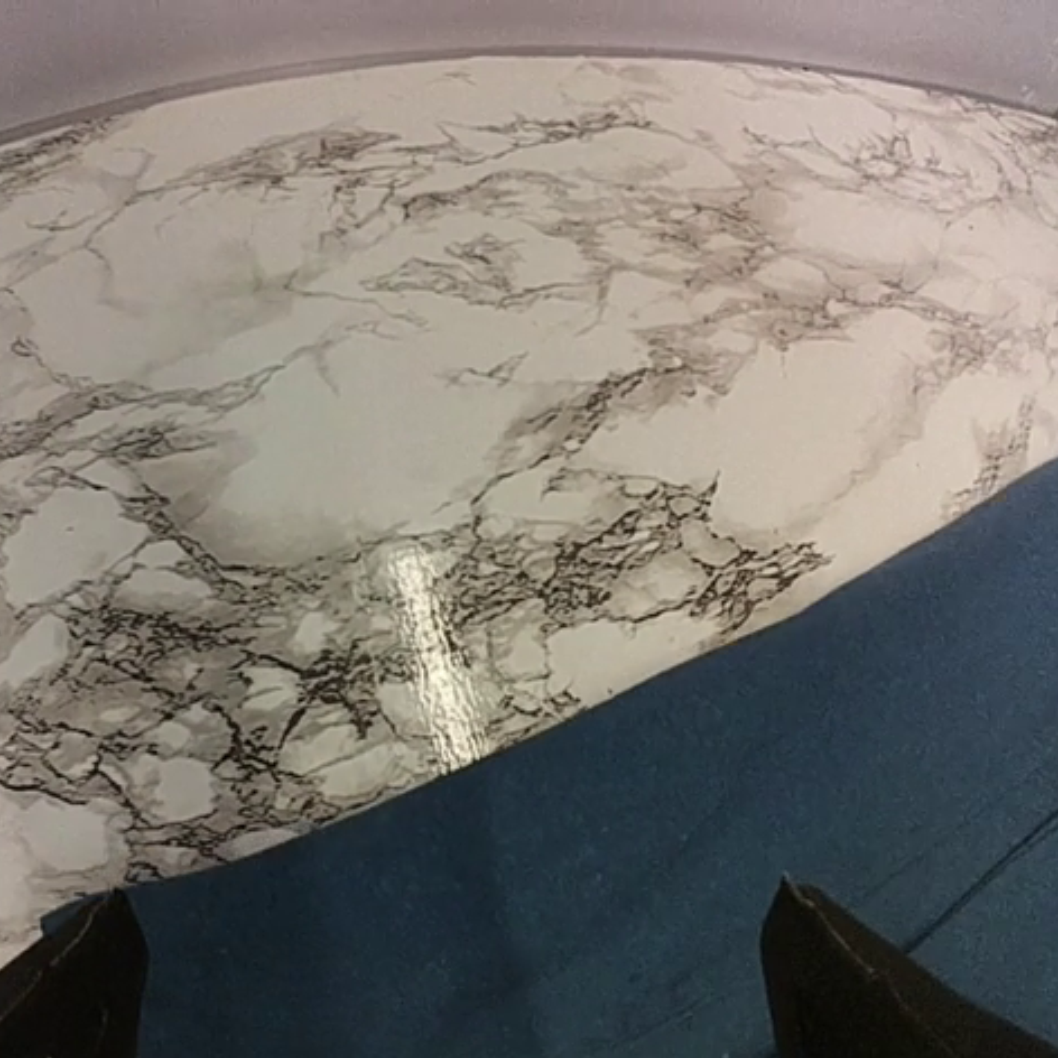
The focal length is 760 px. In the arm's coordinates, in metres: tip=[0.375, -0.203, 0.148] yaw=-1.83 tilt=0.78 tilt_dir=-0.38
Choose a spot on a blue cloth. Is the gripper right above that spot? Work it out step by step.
Blue cloth: at (917, 745)
Where the gripper would land: (404, 873)
Gap right in the picture ≈ 0.198 m
Gap up in the picture ≈ 0.031 m
Picture right, in the arm's axes = (cos(yaw), sin(yaw)) = (cos(-1.83), sin(-1.83)) = (-0.256, -0.967)
Picture up, in the arm's axes = (-sin(yaw), cos(yaw)) = (0.967, -0.256)
Move = gap right · picture right + gap up · picture up = 0.198 · (-0.256, -0.967) + 0.031 · (0.967, -0.256) = (-0.021, -0.199) m
Goal = tip + move = (0.375, -0.203) + (-0.021, -0.199) = (0.354, -0.402) m
Length of the move = √((-0.021)² + (-0.199)²) = 0.200 m
Lined up (within 0.02 m)? 0.200 ≥ 0.02, so no
